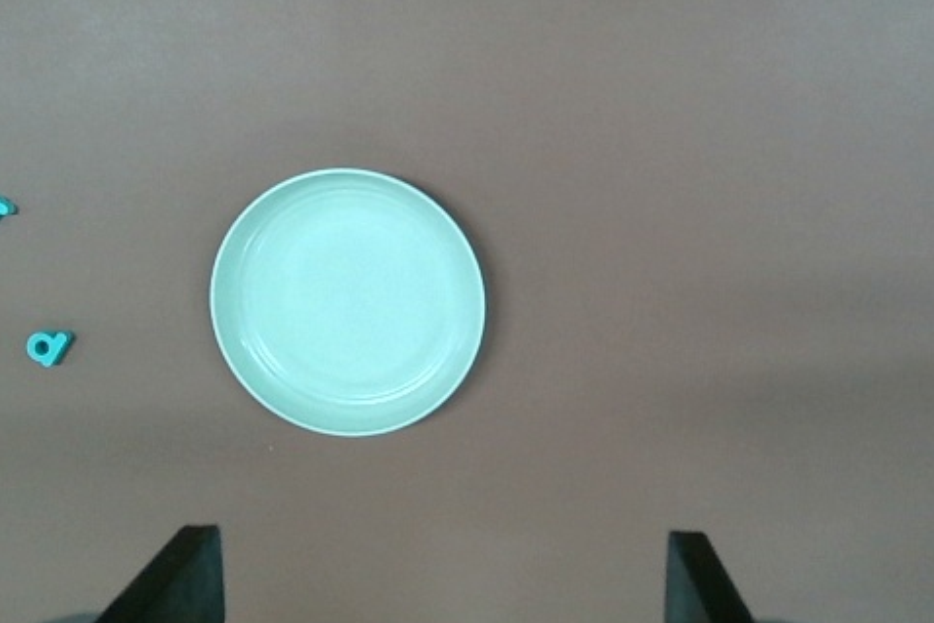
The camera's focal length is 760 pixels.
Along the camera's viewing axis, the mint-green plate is 56.3 centimeters out.
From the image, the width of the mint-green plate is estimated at 19.7 centimeters.
